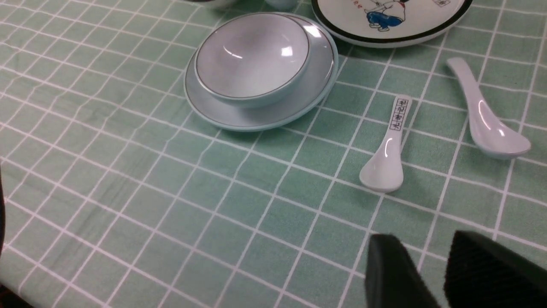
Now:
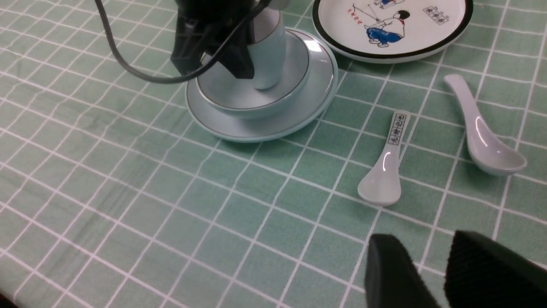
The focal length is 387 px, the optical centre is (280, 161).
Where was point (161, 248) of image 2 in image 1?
[164, 239]
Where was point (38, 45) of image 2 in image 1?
[35, 38]
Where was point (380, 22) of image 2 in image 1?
[380, 5]
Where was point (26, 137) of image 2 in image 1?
[26, 131]
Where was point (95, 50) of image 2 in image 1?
[93, 42]
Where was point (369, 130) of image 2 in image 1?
[370, 116]
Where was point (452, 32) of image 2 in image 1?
[454, 14]
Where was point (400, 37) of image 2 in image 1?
[400, 20]
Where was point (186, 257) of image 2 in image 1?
[189, 248]
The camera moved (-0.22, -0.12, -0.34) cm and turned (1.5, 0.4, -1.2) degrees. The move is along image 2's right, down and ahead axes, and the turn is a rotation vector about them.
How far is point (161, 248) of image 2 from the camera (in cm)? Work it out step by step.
Same point in image 1: (164, 239)
Lens distortion: small
With the camera's turn undone = (164, 239) rotated by (-1.5, -0.4, 1.2) degrees = (159, 247)
Disparity in x = 159 − 161 = -2 px, too small to triangulate
Depth by eye ≈ 38.2 cm
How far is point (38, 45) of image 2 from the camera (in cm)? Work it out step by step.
Same point in image 1: (35, 38)
Lens distortion: small
With the camera's turn undone = (35, 38) rotated by (-1.5, -0.4, 1.2) degrees = (36, 43)
Disparity in x = 36 − 38 = -2 px, too small to triangulate
Depth by eye ≈ 60.4 cm
